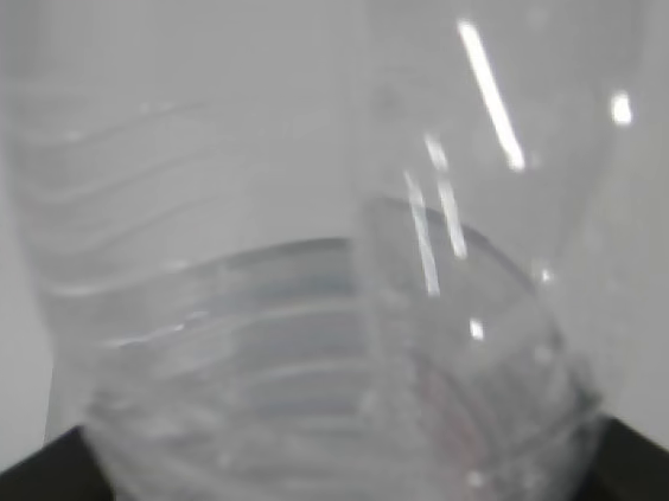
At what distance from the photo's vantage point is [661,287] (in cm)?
32.2

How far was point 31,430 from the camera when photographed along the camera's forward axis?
0.392 metres

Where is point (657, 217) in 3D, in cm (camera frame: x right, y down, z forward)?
(18.1, -1.9, 32.4)

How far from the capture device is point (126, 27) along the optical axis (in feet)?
1.234

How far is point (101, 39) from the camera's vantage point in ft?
1.238

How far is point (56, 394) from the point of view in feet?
1.368

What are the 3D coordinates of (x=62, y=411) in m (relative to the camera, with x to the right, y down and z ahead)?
(-0.188, 0.111, 0.414)

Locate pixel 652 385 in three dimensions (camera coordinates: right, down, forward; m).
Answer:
(0.173, 0.073, 0.317)

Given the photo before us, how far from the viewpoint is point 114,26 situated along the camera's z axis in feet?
1.236

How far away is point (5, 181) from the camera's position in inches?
15.23

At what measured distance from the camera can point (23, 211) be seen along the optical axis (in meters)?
0.389

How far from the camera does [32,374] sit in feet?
1.305
